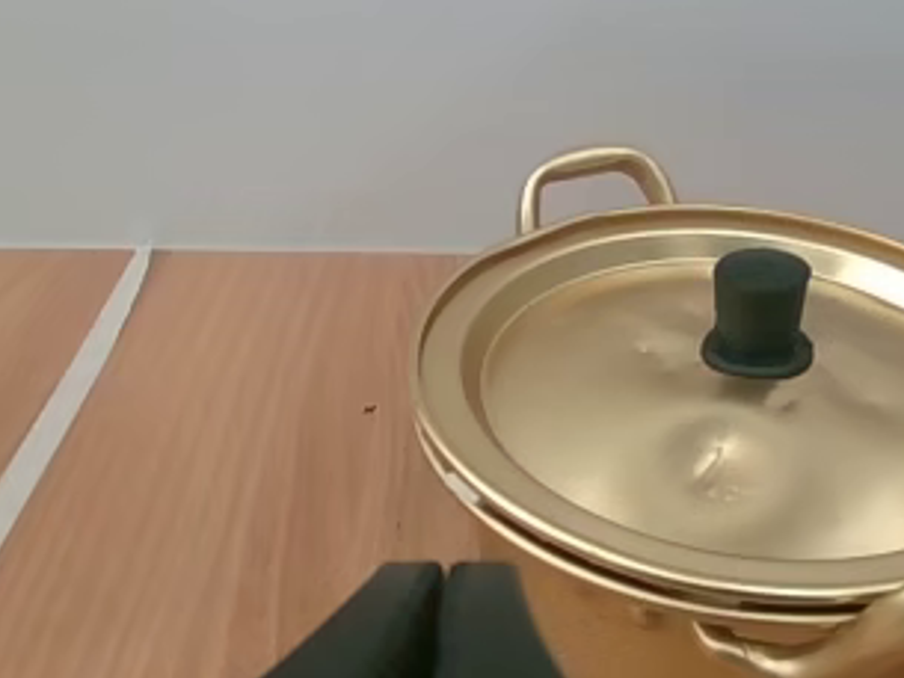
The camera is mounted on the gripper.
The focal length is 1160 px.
In the image, is the gold pot near (x=772, y=448) down or up with respect to the black knob? Answer in JSON. Answer: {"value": "down"}
Quick one: the black knob wider than 0.009 meters? Answer in JSON. Answer: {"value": true}
Determine whether the black knob must move left or right to become horizontally centred in the image. Answer in JSON. Answer: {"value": "left"}
